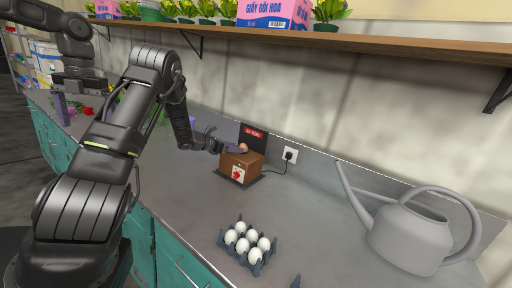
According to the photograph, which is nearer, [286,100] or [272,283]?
[272,283]

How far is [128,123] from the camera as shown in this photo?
0.358 metres

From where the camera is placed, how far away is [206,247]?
59.8cm

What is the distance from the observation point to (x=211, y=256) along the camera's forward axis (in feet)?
1.881

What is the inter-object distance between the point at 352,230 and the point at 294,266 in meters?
0.333

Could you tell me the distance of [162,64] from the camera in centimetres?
39.7

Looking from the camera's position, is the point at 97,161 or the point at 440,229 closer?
the point at 97,161

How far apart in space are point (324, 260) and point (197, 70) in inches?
53.75

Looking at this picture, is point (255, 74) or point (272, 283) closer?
point (272, 283)

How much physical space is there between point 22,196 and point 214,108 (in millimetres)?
1862

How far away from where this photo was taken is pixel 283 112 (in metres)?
1.076

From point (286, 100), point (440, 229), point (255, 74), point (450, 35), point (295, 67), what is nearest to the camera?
point (440, 229)

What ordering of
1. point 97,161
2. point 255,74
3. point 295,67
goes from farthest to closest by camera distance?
point 255,74, point 295,67, point 97,161

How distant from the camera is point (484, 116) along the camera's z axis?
653 millimetres

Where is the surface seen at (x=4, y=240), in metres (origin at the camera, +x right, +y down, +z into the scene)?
(-0.544, 0.209, 0.409)

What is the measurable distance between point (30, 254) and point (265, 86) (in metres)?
1.038

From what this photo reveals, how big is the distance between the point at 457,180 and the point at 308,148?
22.94 inches

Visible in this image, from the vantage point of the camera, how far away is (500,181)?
0.667 meters

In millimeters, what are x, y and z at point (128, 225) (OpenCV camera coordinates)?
(-640, 409, 950)

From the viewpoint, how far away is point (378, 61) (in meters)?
0.783

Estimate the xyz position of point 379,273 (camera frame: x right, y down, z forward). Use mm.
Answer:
(401, 420, 614)

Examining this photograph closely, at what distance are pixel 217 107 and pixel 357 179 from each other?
0.986 m

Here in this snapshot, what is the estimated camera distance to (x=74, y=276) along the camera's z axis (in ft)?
1.021
